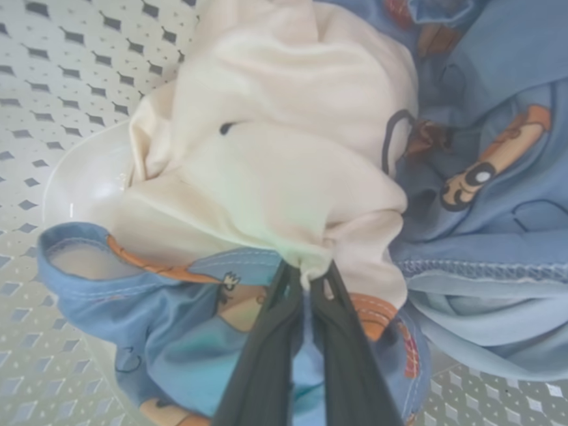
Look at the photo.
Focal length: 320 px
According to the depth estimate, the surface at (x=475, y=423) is 14.3 cm from the camera.
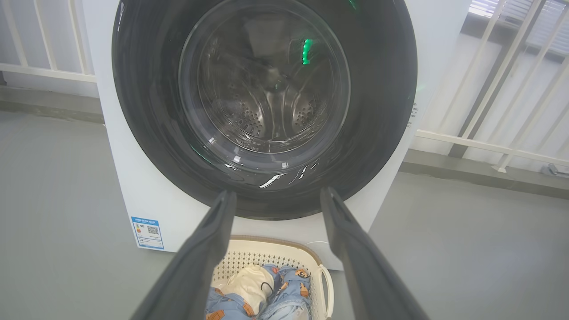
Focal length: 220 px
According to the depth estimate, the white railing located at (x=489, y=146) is 140.3 cm from the camera.
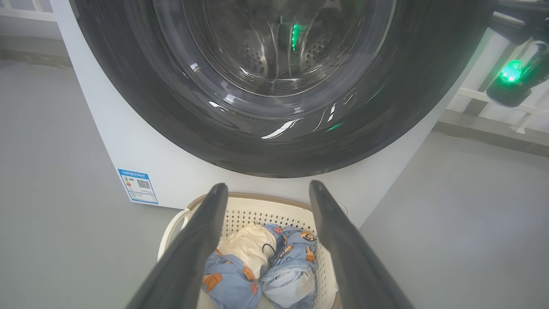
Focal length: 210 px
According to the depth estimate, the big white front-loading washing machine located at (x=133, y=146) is 40.4 cm from the camera.
